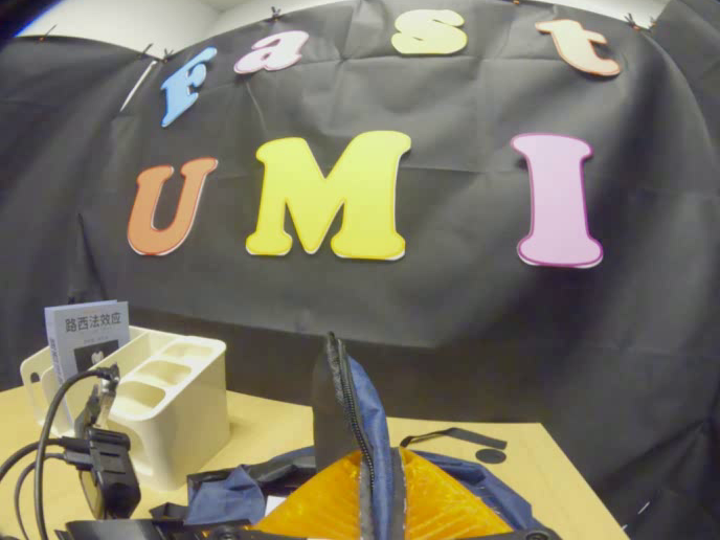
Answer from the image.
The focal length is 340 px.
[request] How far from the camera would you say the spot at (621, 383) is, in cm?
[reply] 49.0
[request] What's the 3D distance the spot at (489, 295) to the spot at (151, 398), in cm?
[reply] 57.3
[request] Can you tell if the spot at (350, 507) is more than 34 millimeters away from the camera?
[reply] yes
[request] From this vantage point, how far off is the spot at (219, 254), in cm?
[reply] 75.3
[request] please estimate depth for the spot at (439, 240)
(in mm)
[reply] 610
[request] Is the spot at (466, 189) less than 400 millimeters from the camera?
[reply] no
